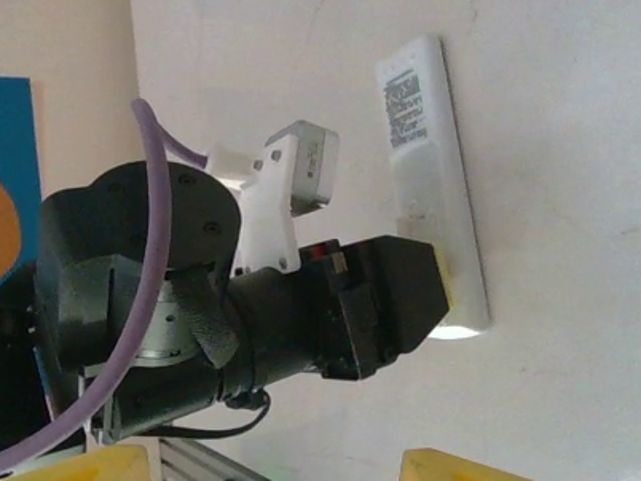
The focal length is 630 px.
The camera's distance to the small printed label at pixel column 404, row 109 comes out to 0.394 m.
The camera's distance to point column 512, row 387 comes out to 0.365 m.
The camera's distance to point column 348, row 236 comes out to 0.476 m.
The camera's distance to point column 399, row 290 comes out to 0.309 m.
